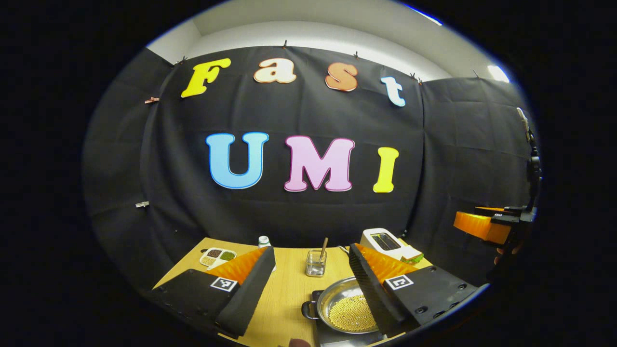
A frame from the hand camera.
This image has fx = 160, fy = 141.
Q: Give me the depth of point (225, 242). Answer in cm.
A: 69.6
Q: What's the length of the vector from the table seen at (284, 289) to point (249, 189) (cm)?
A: 54.9
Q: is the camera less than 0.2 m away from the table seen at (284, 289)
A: no
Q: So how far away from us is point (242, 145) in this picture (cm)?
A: 70.0
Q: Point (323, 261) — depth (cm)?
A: 52.0
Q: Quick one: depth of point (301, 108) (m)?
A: 0.715
